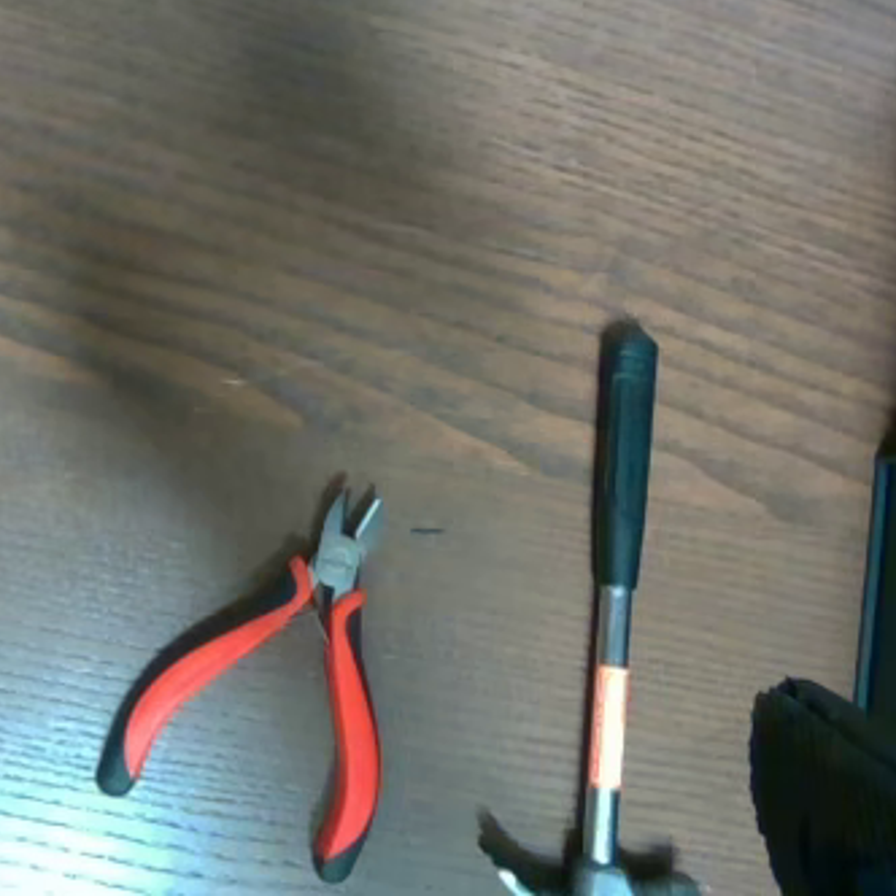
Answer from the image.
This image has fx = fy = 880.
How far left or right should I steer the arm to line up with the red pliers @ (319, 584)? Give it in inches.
left by 0.1 inches
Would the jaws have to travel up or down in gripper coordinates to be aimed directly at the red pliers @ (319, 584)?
down
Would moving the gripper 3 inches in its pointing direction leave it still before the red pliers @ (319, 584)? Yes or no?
yes
